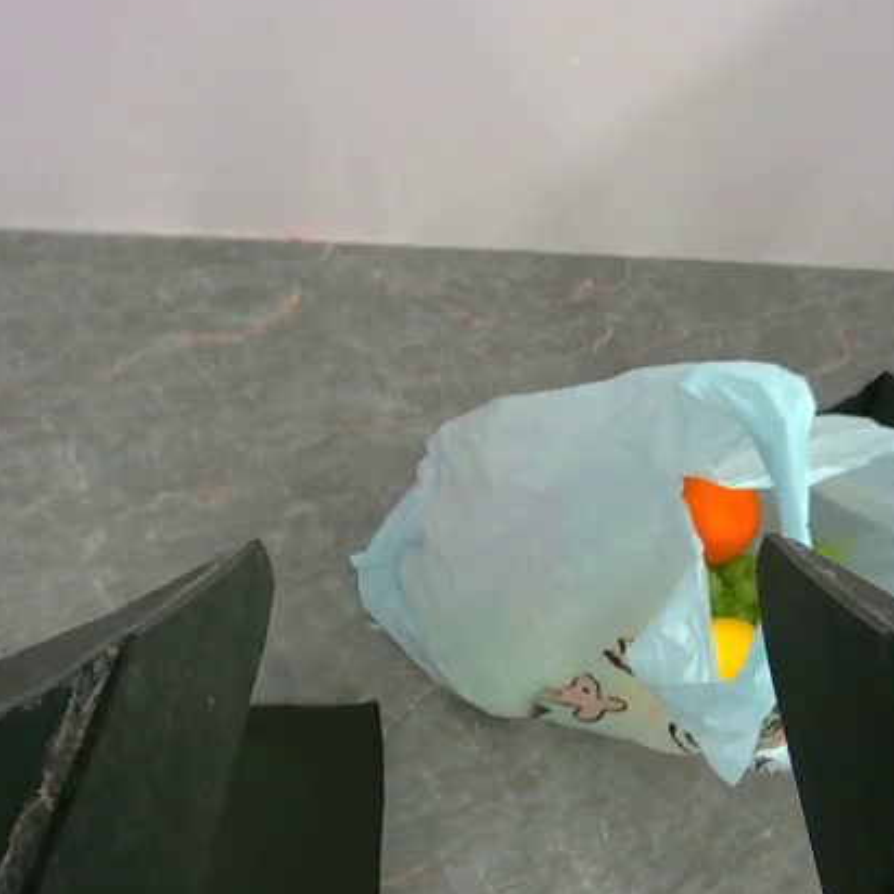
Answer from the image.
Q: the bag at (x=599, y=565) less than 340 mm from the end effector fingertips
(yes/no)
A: yes
